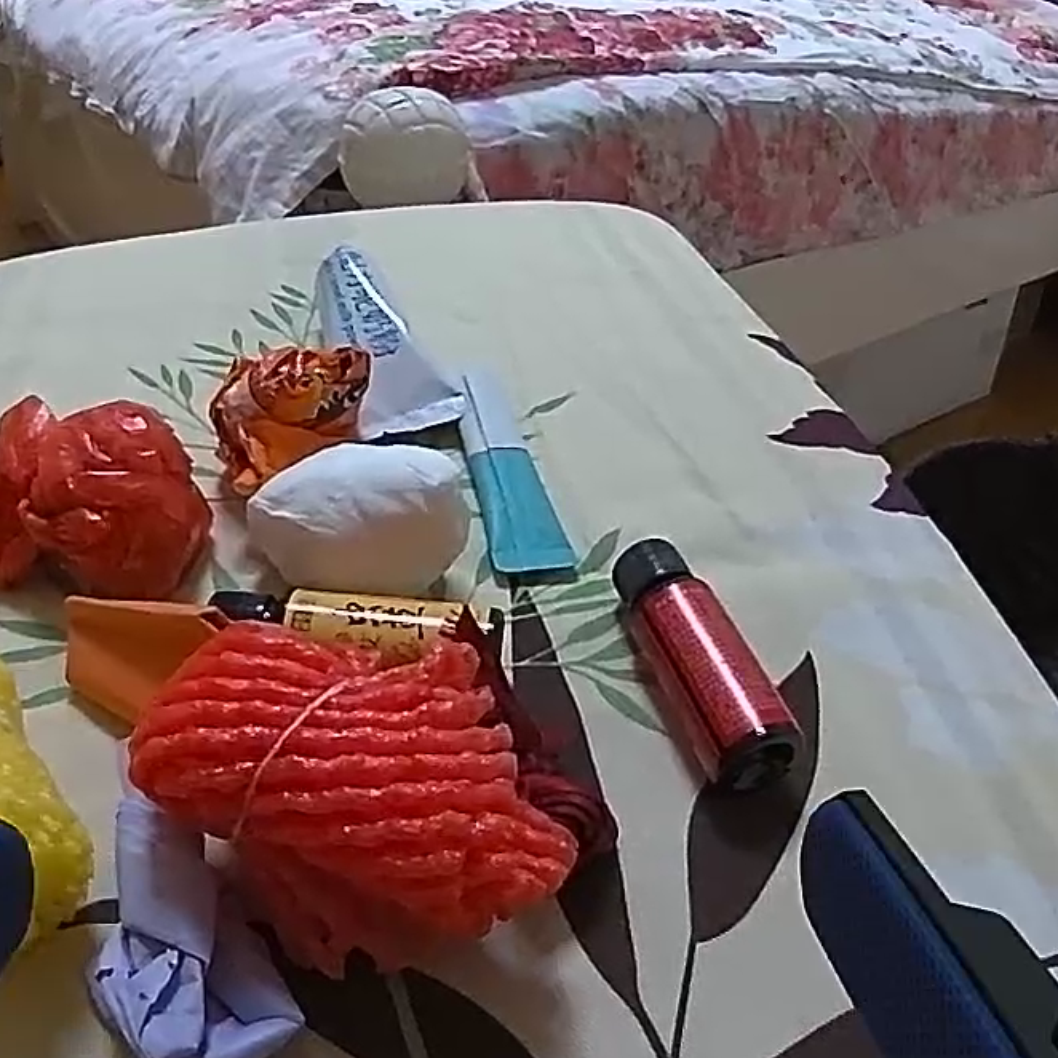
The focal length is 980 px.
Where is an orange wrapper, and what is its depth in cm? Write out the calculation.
Position in the image: (288, 411)
Edges: (219, 440), (369, 358)
Size in pixels = sqrt((369 - 219)^2 + (440 - 358)^2) = 171 px
Real size ≈ 5.2 cm
Depth = focal length * real size / size in pixels = 980 * 5.2 / 171 = 29.8 cm
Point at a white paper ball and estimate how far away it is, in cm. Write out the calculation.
Position in the image: (353, 513)
Edges: (248, 509), (470, 525)
Size in pixels = sqrt((470 - 248)^2 + (525 - 509)^2) = 223 px
Real size ≈ 5.7 cm
Depth = focal length * real size / size in pixels = 980 * 5.7 / 223 = 25.0 cm
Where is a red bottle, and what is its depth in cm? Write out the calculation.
Position in the image: (707, 662)
Edges: (651, 694), (744, 638)
Size in pixels = sqrt((744 - 651)^2 + (694 - 638)^2) = 109 px
Real size ≈ 2.6 cm
Depth = focal length * real size / size in pixels = 980 * 2.6 / 109 = 23.4 cm
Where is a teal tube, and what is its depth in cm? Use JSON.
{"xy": [510, 493], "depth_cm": 29.1}
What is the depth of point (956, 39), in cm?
114.5
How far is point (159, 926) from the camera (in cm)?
17.0
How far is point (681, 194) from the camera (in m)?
0.85
